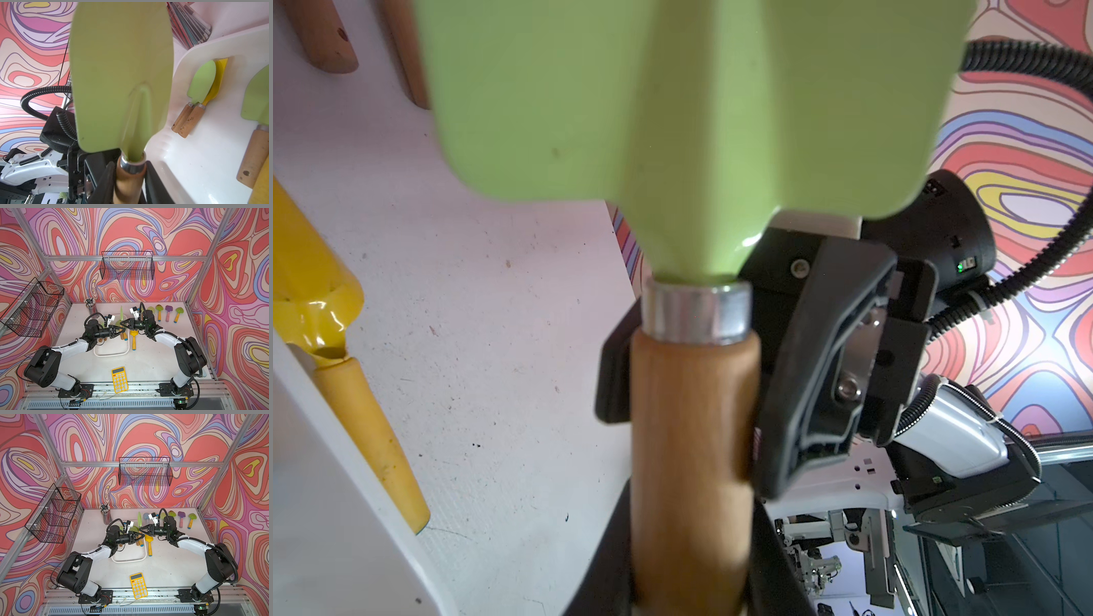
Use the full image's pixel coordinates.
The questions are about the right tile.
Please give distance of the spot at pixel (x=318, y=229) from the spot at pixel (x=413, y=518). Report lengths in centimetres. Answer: 16.5
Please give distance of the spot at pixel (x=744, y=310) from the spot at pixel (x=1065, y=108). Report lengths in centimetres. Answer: 78.7
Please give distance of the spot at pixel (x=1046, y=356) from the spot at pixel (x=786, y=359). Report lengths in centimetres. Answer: 86.0
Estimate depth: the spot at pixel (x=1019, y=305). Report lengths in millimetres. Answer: 611
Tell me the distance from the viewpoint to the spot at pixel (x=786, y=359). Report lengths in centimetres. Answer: 6.6
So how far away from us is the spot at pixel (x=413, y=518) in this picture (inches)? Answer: 7.6
